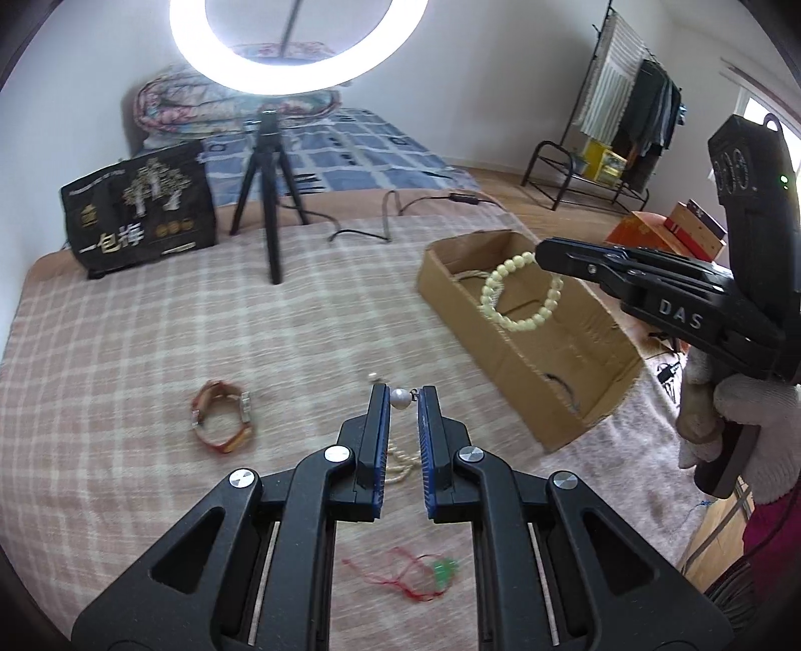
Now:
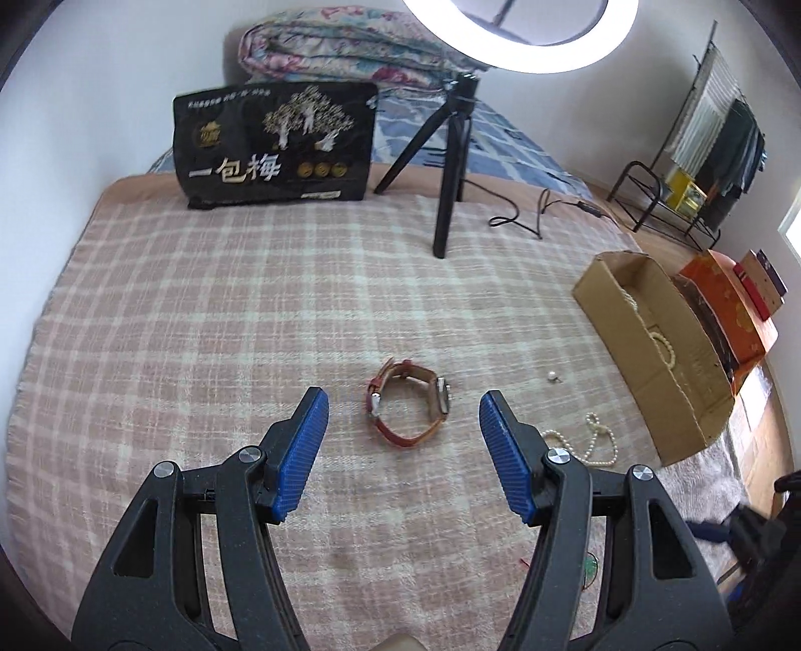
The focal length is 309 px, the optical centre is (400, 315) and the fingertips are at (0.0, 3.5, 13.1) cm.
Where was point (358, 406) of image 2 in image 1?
[191, 423]
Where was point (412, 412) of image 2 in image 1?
[232, 424]
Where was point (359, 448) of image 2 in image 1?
[192, 456]
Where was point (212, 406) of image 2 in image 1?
[101, 434]
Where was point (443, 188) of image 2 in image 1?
[266, 220]
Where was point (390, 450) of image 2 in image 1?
[214, 457]
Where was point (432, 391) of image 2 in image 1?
[239, 406]
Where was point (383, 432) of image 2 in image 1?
[203, 443]
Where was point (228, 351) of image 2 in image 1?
[109, 391]
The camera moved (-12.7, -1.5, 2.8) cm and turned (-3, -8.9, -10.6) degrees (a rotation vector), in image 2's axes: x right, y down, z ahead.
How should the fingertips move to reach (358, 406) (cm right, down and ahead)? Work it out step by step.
In image 1: (191, 423)
Lens distortion: too large to triangulate
Estimated depth: about 20.9 cm
Right of the camera: about -3.0 cm
Down from the camera: about 6.4 cm
Offset = (right, down, depth) - fingertips = (-3.0, 6.4, 20.9) - (0.0, 3.5, 13.1) = (-3.0, 2.9, 7.8) cm
Is that point where the fingertips would close? no
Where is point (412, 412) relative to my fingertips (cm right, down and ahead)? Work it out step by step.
In image 1: (232, 424)
Lens distortion: too large to triangulate
Estimated depth: about 21.5 cm
Right of the camera: about 0.8 cm
Down from the camera: about 7.0 cm
Offset = (right, down, depth) - fingertips = (0.8, 7.0, 21.5) - (0.0, 3.5, 13.1) = (0.8, 3.5, 8.4) cm
Is that point where the fingertips would close? no
